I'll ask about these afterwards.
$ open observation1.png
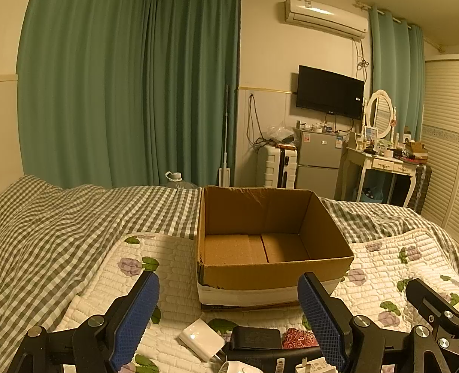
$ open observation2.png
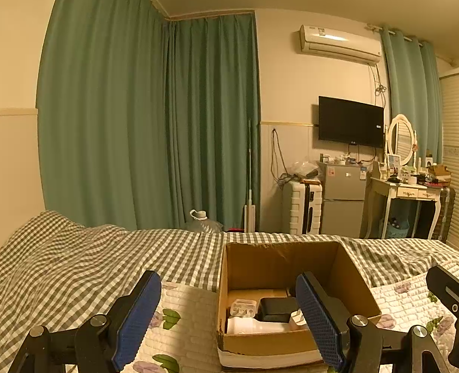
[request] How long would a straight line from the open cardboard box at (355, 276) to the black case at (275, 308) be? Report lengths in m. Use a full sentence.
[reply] A string stretched from the open cardboard box at (355, 276) to the black case at (275, 308) would measure 0.14 meters.
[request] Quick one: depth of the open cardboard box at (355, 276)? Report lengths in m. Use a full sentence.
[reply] The depth of the open cardboard box at (355, 276) is 0.31 meters.
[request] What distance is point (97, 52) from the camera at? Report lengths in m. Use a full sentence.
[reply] The camera is separated from point (97, 52) by 1.05 meters.
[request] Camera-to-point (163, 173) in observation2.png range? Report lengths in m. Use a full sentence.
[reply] The range from the camera to point (163, 173) in observation2.png is 2.18 meters.
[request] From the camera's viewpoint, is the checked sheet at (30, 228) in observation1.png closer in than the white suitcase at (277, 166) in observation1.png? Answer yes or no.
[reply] yes
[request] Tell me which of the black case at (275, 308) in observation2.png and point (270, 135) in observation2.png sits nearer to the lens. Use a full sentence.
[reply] Out of the black case at (275, 308) in observation2.png and point (270, 135) in observation2.png, closest to the camera is the black case at (275, 308) in observation2.png.
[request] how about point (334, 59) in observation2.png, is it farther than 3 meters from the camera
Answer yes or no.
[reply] no
